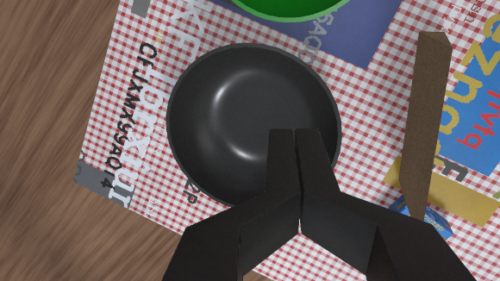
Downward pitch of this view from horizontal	65°
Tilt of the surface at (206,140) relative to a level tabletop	42°
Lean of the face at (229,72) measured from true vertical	52°
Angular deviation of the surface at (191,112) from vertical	39°
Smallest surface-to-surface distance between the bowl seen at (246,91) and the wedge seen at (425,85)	2 inches
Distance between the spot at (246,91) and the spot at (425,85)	5 inches
